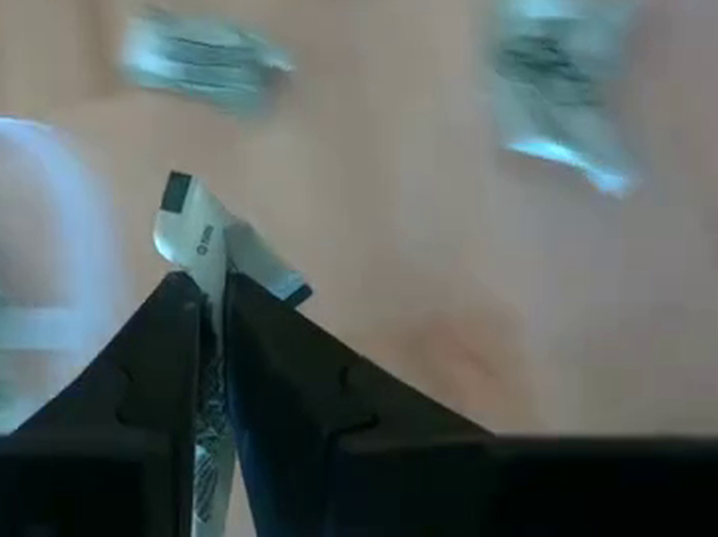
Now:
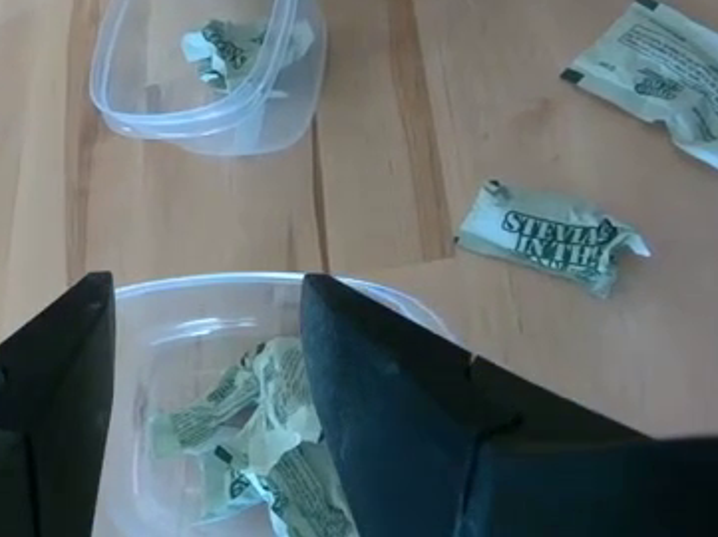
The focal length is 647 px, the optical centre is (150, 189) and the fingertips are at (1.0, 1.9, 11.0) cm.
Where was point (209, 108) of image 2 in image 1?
out of view
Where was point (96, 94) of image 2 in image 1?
out of view
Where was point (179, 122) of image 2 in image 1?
out of view
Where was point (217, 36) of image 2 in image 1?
out of view
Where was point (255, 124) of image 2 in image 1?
out of view
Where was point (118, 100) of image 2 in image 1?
out of view
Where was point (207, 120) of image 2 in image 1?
out of view
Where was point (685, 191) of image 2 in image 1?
[318, 2]
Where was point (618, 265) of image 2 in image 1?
[265, 82]
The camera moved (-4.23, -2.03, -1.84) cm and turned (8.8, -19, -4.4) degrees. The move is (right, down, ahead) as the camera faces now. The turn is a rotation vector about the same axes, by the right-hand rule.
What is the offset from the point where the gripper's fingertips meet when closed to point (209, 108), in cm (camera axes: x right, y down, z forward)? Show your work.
In image 1: out of view, so can't triangulate
Depth ≈ 21.8 cm
Right of the camera = (x − centre x) × depth / focal length = (209 − 150) × 21.8 / 647 = 2.0 cm
Down from the camera = (y − centre y) × depth / focal length = (108 − 189) × 21.8 / 647 = -2.7 cm
Offset = (right, down, depth) − fingertips = (2.0, -2.7, 21.8) − (1.0, 1.9, 11.0) = (1.0, -4.6, 10.8) cm
Between the fingers? no
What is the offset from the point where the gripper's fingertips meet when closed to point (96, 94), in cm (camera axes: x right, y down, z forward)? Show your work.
In image 1: out of view, so can't triangulate
Depth ≈ 25.8 cm
Right of the camera = (x − centre x) × depth / focal length = (96 − 150) × 25.8 / 647 = -2.2 cm
Down from the camera = (y − centre y) × depth / focal length = (94 − 189) × 25.8 / 647 = -3.8 cm
Offset = (right, down, depth) − fingertips = (-2.2, -3.8, 25.8) − (1.0, 1.9, 11.0) = (-3.2, -5.7, 14.8) cm
Between the fingers? no
